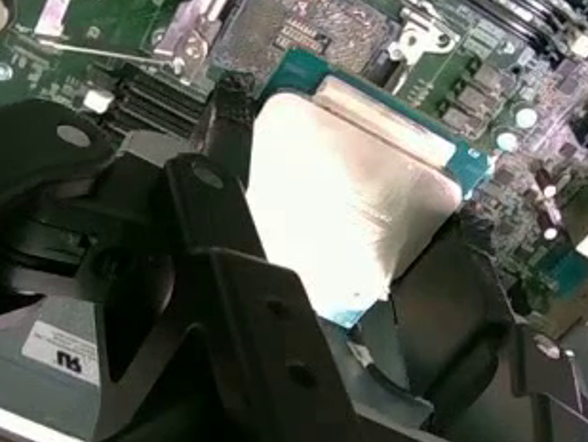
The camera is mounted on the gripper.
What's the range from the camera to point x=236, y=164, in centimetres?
12

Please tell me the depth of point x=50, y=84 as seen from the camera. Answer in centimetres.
31

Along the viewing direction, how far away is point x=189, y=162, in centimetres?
11

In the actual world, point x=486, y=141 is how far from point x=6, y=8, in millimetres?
198

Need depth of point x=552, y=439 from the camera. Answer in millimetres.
90

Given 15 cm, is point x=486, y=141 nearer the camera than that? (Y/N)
N.

